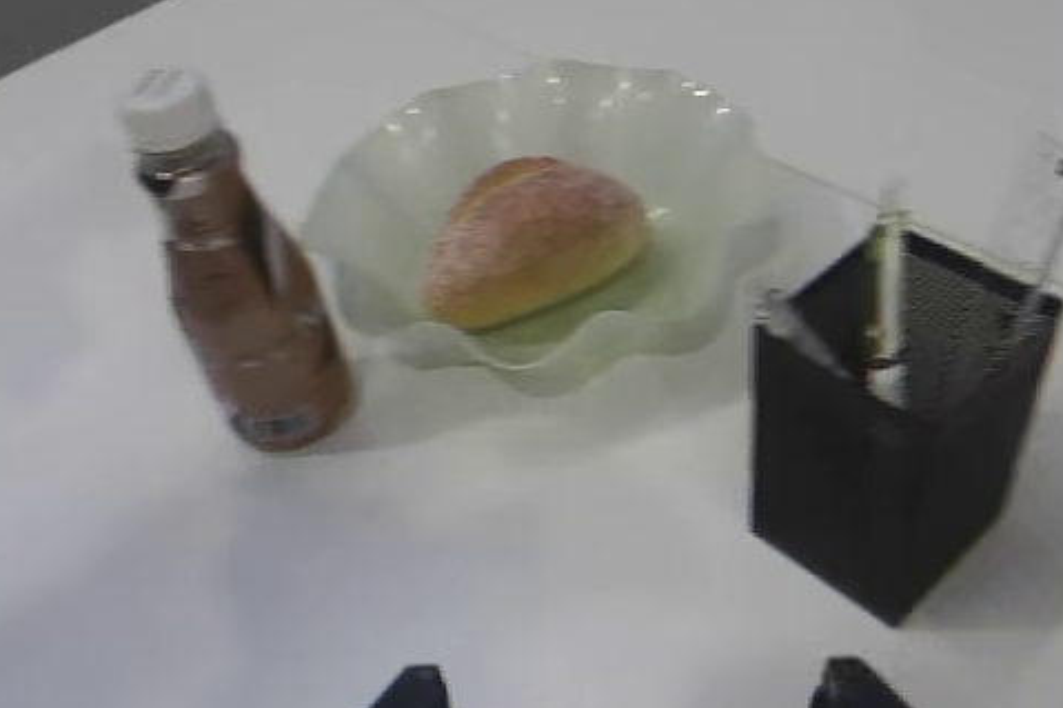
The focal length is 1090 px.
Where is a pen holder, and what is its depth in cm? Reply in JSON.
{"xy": [873, 493], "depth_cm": 35.8}
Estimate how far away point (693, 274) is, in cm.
51.7
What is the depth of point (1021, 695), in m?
0.38
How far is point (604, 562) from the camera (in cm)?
43.2
